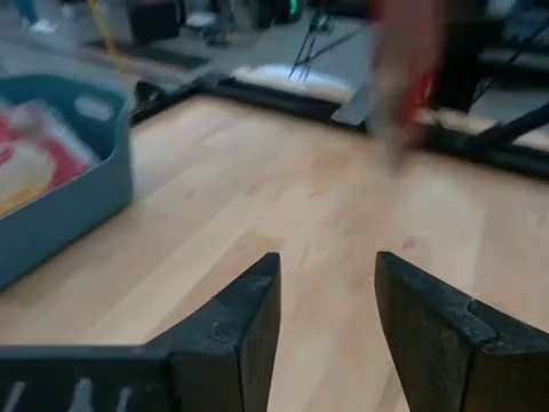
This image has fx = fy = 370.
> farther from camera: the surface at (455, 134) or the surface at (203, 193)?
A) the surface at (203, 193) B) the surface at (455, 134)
B
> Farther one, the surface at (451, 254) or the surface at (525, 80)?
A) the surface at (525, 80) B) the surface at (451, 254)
A
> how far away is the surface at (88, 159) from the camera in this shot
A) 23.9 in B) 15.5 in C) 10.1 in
B
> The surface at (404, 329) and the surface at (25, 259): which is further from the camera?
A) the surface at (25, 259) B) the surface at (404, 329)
A
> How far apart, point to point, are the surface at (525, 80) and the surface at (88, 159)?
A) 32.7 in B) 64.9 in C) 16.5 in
A
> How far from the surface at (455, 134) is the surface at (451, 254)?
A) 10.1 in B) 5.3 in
A
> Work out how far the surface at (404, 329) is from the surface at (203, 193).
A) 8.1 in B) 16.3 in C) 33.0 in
B
